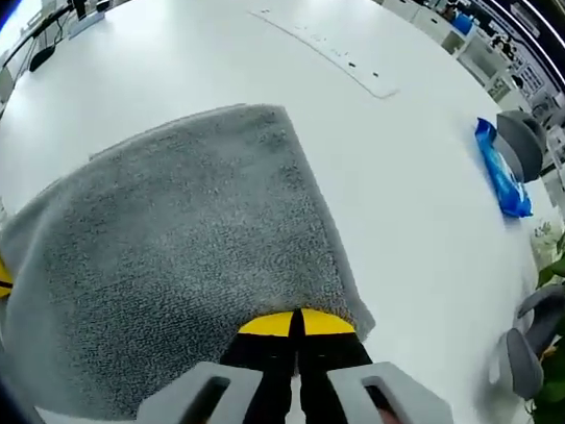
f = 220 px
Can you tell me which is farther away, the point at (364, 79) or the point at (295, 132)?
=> the point at (364, 79)
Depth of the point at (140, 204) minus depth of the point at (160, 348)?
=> 1.0 inches
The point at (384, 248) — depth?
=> 5.7 inches
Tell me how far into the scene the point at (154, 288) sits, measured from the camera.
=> 4.1 inches
